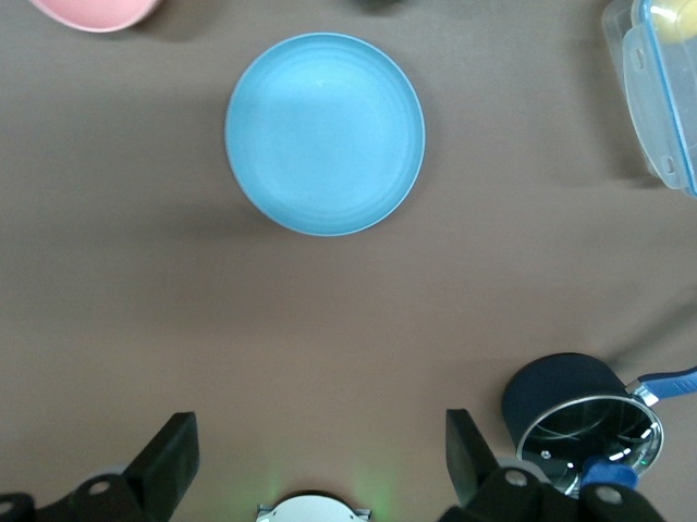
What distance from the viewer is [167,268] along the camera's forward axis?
50.5cm

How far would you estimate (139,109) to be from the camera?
43.2 cm

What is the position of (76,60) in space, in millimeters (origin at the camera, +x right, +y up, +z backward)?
(-272, 201, -414)

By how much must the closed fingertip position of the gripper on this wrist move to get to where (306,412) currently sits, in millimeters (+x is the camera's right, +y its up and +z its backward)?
(-52, -152, -430)

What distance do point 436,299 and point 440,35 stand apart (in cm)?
28.8

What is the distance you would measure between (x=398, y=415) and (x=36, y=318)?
497 millimetres

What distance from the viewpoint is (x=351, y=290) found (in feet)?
1.68

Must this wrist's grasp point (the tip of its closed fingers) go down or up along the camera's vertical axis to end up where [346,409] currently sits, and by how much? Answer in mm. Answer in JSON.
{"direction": "down", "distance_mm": 146}

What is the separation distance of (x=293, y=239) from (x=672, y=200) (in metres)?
0.42

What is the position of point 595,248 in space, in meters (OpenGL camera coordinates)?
(0.282, 0.016, -0.484)

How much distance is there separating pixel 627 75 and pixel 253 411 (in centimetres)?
58.1

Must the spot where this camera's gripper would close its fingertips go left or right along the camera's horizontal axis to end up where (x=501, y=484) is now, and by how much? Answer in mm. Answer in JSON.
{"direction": "right", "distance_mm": 47}

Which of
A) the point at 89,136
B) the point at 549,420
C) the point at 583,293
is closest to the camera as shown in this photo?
the point at 89,136

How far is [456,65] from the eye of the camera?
16.15 inches

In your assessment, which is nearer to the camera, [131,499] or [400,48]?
[131,499]

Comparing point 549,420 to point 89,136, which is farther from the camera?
point 549,420

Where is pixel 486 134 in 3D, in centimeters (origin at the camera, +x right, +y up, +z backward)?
(14.0, 13.3, -43.5)

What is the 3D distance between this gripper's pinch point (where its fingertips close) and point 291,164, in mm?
335

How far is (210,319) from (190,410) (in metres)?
0.16

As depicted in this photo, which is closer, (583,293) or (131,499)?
(131,499)

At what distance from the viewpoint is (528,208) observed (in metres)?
0.47

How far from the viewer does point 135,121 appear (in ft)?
1.43

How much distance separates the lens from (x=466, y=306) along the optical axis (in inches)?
20.40

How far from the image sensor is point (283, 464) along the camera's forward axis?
0.64 m

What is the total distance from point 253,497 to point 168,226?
461mm

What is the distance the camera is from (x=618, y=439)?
531 mm

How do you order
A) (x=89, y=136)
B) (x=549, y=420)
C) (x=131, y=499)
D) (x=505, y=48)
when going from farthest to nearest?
(x=549, y=420), (x=89, y=136), (x=505, y=48), (x=131, y=499)
